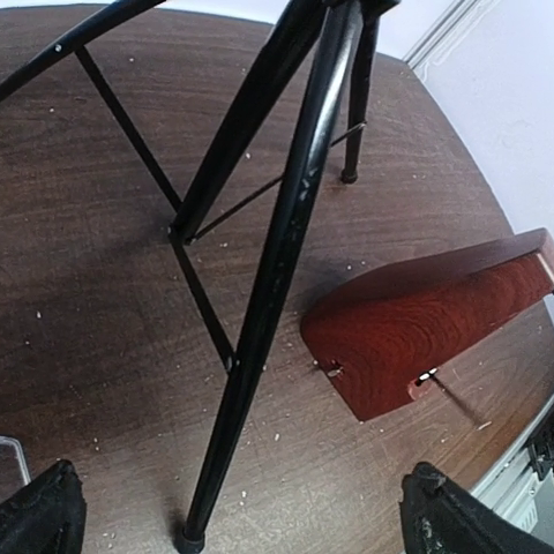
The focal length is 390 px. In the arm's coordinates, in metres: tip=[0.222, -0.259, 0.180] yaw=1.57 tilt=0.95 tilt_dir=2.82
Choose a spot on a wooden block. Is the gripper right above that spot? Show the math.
Wooden block: at (389, 326)
Spot straight below the gripper: (142, 471)
Gap right in the picture ≈ 0.143 m
Gap up in the picture ≈ 0.095 m
Picture right, in the arm's axes = (cos(yaw), sin(yaw)) = (cos(1.57), sin(1.57)) = (0.001, 1.000)
Picture up, in the arm's axes = (-sin(yaw), cos(yaw)) = (-1.000, 0.001)
Move = gap right × picture right + gap up × picture up = 0.143 × (0.001, 1.000) + 0.095 × (-1.000, 0.001) = (-0.095, 0.143) m
Target = tip + move = (0.222, -0.259) + (-0.095, 0.143) = (0.127, -0.116) m
Length of the move = √((-0.095)² + 0.143²) = 0.172 m
Lined up (within 0.02 m)? 0.172 ≥ 0.02, so no
